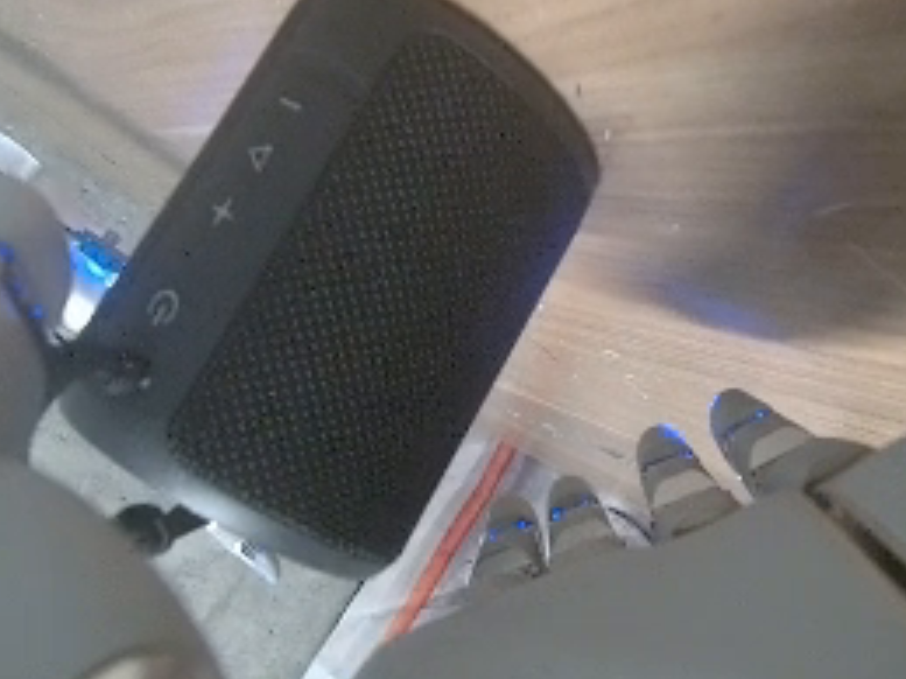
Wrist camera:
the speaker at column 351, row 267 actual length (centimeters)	10.1
